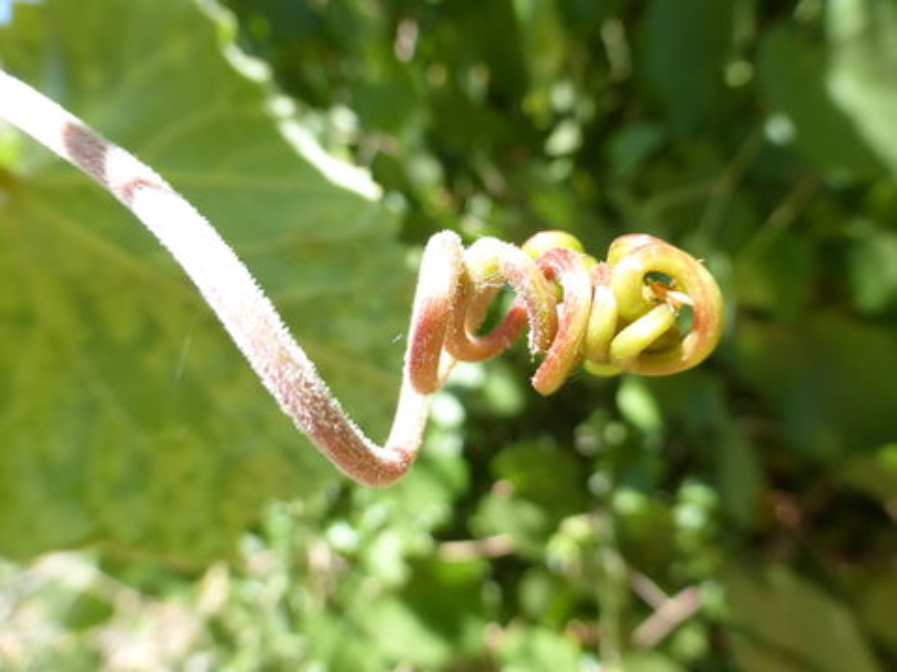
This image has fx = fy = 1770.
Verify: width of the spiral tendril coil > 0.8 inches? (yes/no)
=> No
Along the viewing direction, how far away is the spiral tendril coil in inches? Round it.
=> 5 inches
